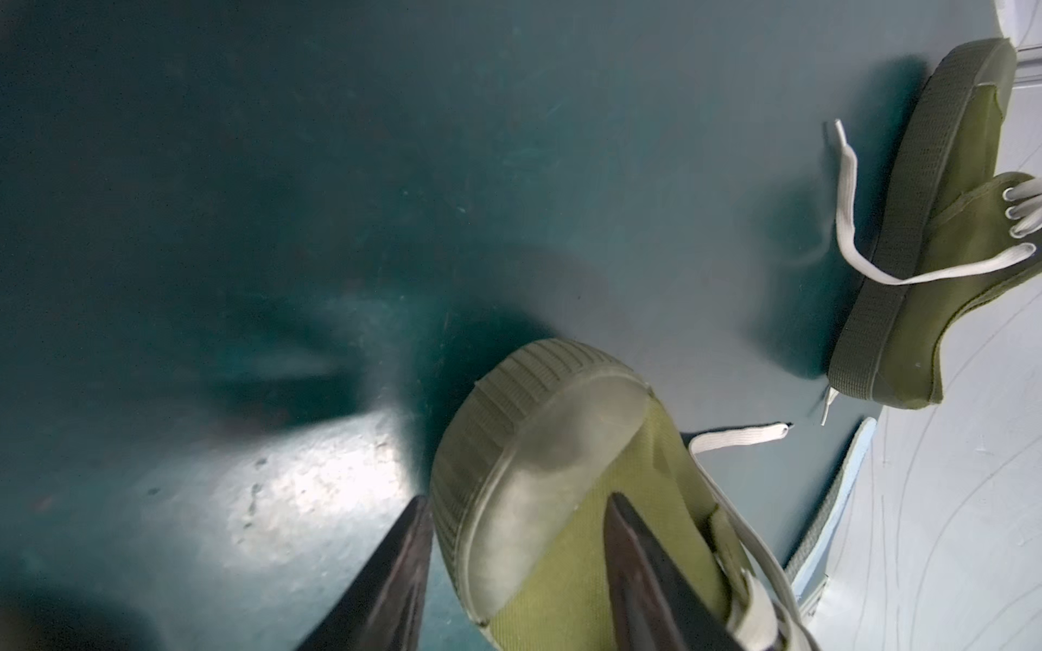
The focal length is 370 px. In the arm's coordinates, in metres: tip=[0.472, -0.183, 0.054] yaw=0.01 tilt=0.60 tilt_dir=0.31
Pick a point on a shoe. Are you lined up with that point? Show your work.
Shoe: at (931, 211)
Where the gripper would land, going straight down: (511, 515)
Error right in the picture ≈ 0.347 m
Error up in the picture ≈ 0.065 m
Picture right, in the arm's axes = (cos(yaw), sin(yaw)) = (cos(0.01), sin(0.01)) = (1.000, 0.010)
Picture up, in the arm's axes = (-sin(yaw), cos(yaw)) = (-0.010, 1.000)
Move = error right * picture right + error up * picture up = 0.347 * (1.000, 0.010) + 0.065 * (-0.010, 1.000) = (0.346, 0.068) m
Goal = tip + move = (0.472, -0.183) + (0.346, 0.068) = (0.818, -0.115) m
Distance to move = sqrt(0.346^2 + 0.068^2) = 0.353 m
Lined up (within 0.02 m)? 0.353 >= 0.02, so no
